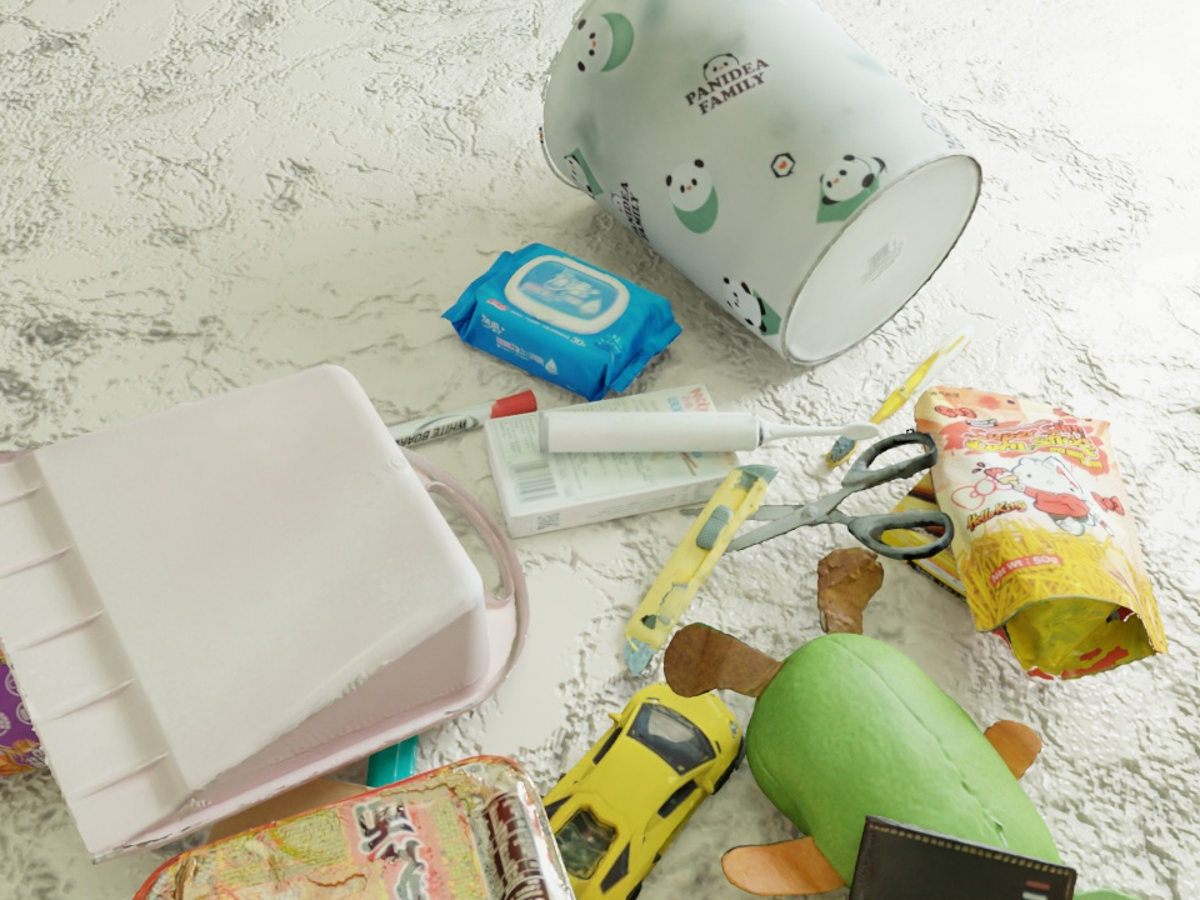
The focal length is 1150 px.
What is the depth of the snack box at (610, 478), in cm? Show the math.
Edges: (500, 504), (737, 458)
Physical size ≈ 16.0 cm
Apparent size = √((737 − 500)² + (504 − 458)²) = 241 px
Distance from the camera = focal length × physical size / apparent size = 1150 × 16.0 / 241 = 76.3 cm
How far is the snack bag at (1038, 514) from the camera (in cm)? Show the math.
Edges: (1038, 403), (1038, 677)
Physical size ≈ 16.6 cm
Apparent size = 677 − 403 = 274 px
Distance from the camera = focal length × physical size / apparent size = 1150 × 16.6 / 274 = 69.7 cm
